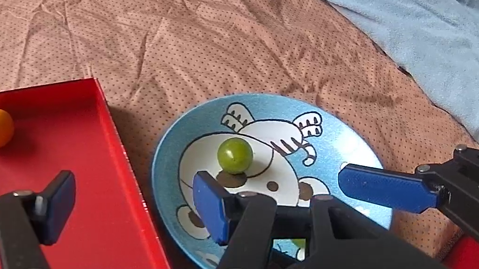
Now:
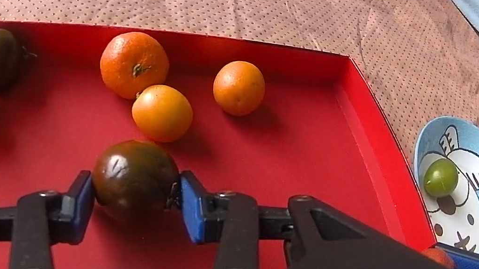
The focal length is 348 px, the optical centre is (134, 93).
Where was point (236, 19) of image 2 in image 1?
[19, 71]
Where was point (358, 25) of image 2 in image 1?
[145, 38]
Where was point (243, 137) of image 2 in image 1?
[2, 163]
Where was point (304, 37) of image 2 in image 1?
[79, 68]
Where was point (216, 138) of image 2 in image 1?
out of view
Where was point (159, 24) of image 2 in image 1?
out of view
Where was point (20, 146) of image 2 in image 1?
out of view
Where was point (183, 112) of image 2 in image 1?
out of view
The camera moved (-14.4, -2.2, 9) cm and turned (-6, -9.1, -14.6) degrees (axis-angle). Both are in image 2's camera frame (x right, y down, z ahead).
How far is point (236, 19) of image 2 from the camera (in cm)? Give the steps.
In image 1: (19, 71)
Lens distortion: too large to triangulate
Estimated depth: about 29.6 cm
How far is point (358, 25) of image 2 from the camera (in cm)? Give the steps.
In image 1: (145, 38)
Lens distortion: too large to triangulate
Estimated depth: about 31.9 cm
